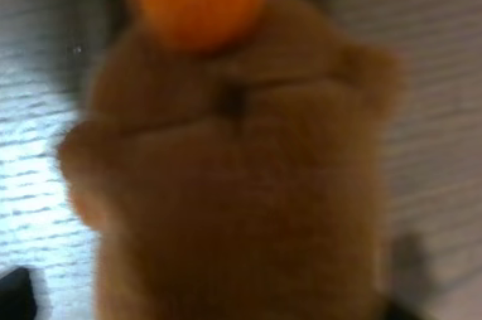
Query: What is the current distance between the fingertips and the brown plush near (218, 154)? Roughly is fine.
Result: 4 cm.
